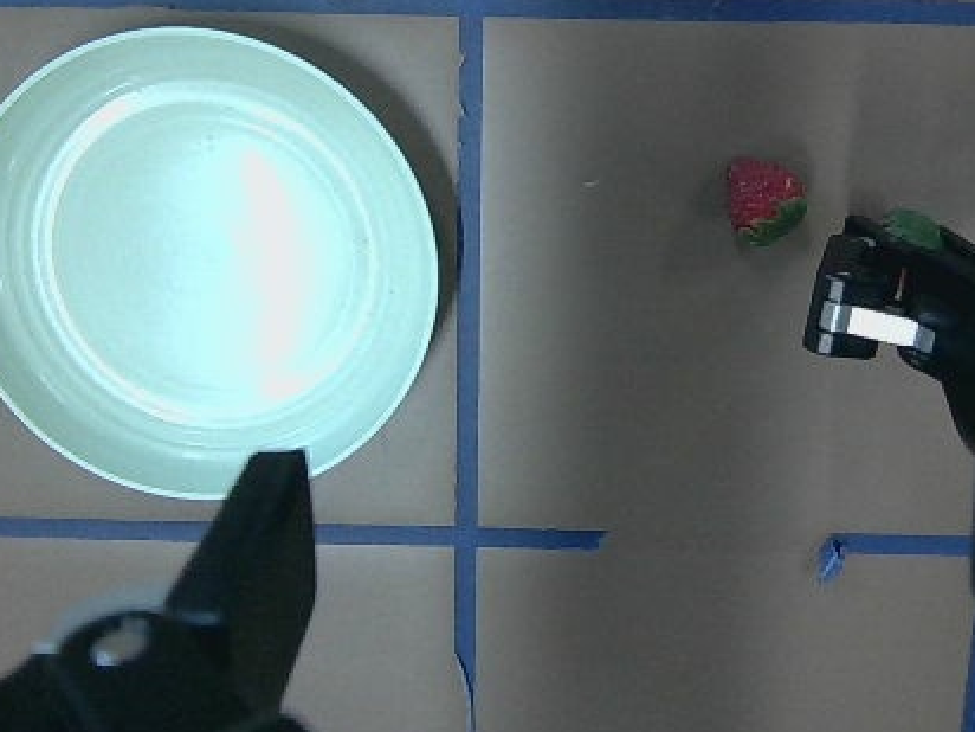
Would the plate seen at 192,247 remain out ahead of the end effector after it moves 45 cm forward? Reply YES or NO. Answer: NO
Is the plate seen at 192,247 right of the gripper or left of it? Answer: left
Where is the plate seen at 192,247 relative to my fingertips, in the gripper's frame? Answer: left by 17.4 cm / down by 3.9 cm / forward by 30.1 cm
